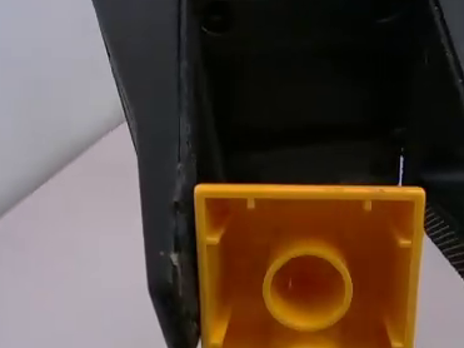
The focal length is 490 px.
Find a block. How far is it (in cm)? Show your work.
Location: (307, 336)
Edges: (203, 341), (413, 341)
Size in the image = 413 - 203 = 210 px
Physical size ~ 3.3 cm
Depth = focal length * physical size / size in the image = 490 * 3.3 / 210 = 7.7 cm
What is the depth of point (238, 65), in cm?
12.5
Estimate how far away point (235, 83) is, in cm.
12.8
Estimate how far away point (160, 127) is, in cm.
8.2
